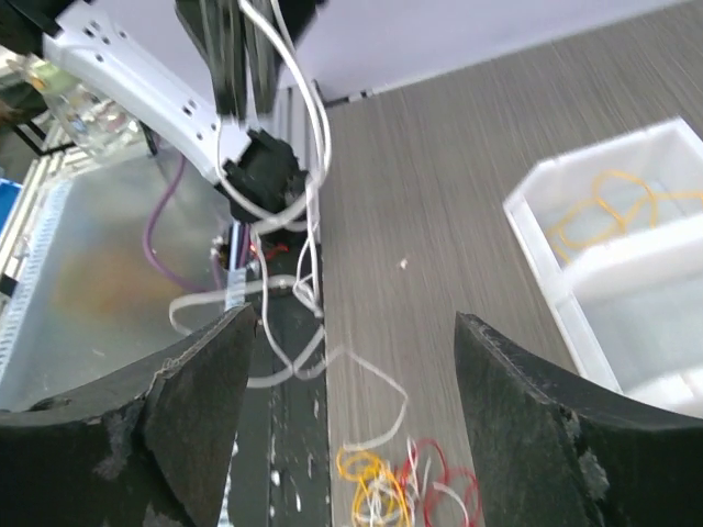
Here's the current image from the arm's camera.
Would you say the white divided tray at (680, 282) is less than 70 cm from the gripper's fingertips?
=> yes
